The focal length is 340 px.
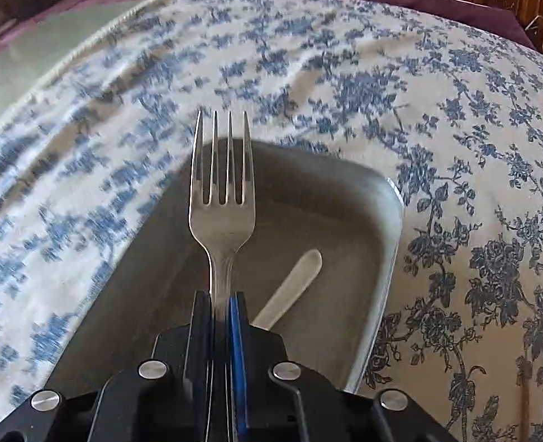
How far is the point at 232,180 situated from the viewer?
142 mm

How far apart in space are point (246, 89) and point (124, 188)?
153 millimetres

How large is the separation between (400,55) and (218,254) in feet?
1.162

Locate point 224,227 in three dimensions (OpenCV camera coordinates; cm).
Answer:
(-1.8, 0.3, 13.4)

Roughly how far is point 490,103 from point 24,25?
1.556 m

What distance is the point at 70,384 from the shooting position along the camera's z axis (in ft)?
0.421

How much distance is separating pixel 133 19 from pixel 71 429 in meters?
0.599

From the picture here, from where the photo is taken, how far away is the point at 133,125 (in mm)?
299

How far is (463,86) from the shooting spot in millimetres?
320

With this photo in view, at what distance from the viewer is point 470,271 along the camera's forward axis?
0.655ft

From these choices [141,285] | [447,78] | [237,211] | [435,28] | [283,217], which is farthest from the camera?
[435,28]

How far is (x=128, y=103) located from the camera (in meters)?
0.322

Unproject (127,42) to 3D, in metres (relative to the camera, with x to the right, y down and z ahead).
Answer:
(-0.202, -0.264, 0.424)

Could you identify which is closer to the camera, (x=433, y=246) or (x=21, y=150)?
(x=433, y=246)

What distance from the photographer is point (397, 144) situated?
0.877 ft

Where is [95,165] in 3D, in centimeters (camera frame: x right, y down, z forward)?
(-15.3, -4.9, 27.1)

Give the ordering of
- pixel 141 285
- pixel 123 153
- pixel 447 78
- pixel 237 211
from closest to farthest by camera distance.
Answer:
pixel 237 211 < pixel 141 285 < pixel 123 153 < pixel 447 78

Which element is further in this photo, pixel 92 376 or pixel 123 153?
pixel 123 153

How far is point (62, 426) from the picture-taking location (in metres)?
0.055

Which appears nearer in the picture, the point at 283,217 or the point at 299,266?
the point at 299,266

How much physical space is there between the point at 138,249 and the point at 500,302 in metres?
0.222

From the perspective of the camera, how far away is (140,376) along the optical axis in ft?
0.236

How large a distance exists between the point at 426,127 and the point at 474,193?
7.7 centimetres
